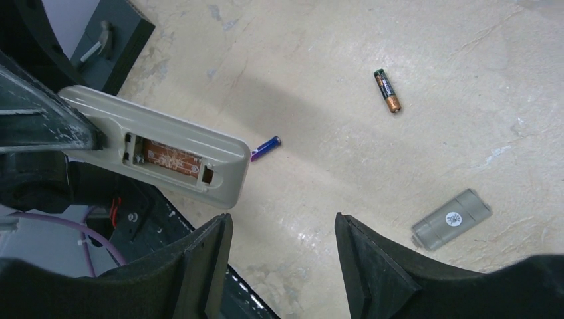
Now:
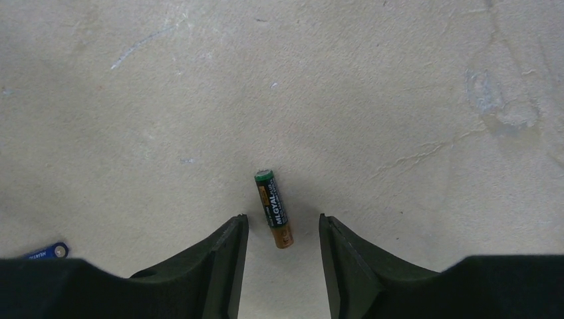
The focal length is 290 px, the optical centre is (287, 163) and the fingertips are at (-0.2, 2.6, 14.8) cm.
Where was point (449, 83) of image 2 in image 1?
out of view
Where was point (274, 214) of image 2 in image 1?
[386, 89]
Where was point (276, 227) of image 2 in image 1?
[388, 97]
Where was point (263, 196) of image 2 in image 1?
[379, 81]
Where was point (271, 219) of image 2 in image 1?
[384, 92]
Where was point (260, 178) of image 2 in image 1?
[376, 72]
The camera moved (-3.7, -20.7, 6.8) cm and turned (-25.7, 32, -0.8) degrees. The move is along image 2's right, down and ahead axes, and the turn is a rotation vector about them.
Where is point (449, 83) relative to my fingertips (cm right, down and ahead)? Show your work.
In image 1: out of view, so can't triangulate
Estimated depth ≈ 14.1 cm
Right of the camera ≈ 8.0 cm
Down from the camera ≈ -4.0 cm
Offset = (right, down, depth) - fingertips = (8.0, -4.0, 14.1) - (-0.2, 2.6, 14.8) = (8.2, -6.6, -0.7) cm
If I closed now, would that point be between the fingertips? no
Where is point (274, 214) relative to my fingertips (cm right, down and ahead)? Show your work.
In image 1: (386, 89)
Lens distortion: small
With the camera's turn undone = (386, 89) rotated by (25.7, -32, 0.8) degrees = (222, -76)
Shift in y = -76 - 214 = -290 px
Pixels from centre = -76 - 163 = -239 px
Depth = (focal length × move down - pixels from centre × move ahead) / shift = (290 × (-20.7) - (-239) × 6.8) / (-290) = (-6003 - (-1625.2)) / (-290) = -4377.8 / (-290) = 15.1 cm
Right of the camera = (x - centre x) × depth / focal length = (274 - 287) × 15.1 / 290 = -0.7 cm
Down from the camera = (y - centre y) × depth / focal length = (214 - 163) × 15.1 / 290 = 2.7 cm
Offset = (right, down, depth) - fingertips = (-0.7, 2.7, 15.1) - (-0.2, 2.6, 14.8) = (-0.5, 0.1, 0.3) cm
If I closed now, would that point be between the fingertips? yes
